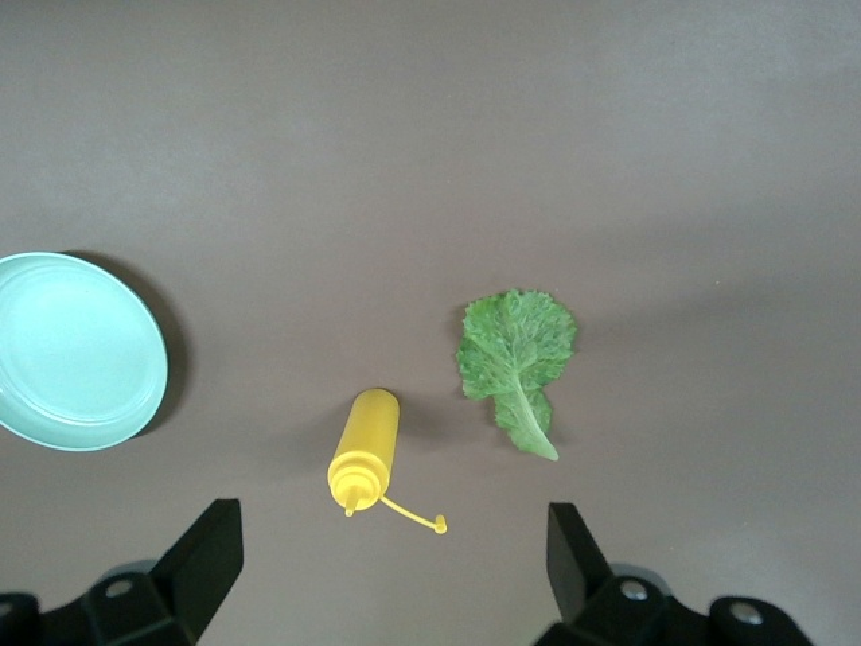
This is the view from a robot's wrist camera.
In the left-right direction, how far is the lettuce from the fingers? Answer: 0.095 m right
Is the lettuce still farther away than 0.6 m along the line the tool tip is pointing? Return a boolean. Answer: false
